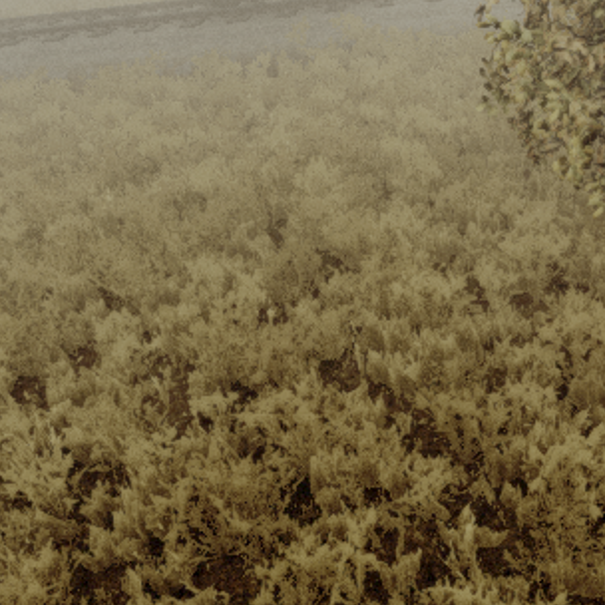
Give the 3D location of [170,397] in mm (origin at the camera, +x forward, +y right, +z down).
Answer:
(5532, -1058, 786)

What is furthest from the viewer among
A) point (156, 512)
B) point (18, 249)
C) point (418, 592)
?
point (18, 249)

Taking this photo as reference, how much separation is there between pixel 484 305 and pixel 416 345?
1237 mm

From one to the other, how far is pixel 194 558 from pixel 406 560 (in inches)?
53.2

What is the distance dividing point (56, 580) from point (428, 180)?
16.9ft

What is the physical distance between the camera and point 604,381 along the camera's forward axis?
434 centimetres

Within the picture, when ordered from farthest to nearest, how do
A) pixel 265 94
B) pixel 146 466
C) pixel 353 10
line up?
pixel 353 10
pixel 265 94
pixel 146 466

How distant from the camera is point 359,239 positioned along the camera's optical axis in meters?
6.47

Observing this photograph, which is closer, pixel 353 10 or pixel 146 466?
pixel 146 466

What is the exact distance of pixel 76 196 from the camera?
833 centimetres

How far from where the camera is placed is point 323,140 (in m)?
8.63

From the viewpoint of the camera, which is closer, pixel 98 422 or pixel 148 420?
pixel 98 422

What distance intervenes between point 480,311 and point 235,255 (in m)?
2.59

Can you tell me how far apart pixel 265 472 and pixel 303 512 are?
0.40 m

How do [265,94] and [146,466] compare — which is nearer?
[146,466]

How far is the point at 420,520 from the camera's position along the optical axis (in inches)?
160

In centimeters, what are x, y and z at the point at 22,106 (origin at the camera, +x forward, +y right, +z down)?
(1190, -479, -345)

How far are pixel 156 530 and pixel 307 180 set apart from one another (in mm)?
4155

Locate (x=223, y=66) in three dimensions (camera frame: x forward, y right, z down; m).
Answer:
(11.74, -1.33, -4.27)

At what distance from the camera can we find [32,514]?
4.46 m

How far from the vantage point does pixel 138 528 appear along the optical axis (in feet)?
13.9

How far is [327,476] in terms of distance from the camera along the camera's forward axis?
13.7 ft

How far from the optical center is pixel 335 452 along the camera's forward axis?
4183 mm
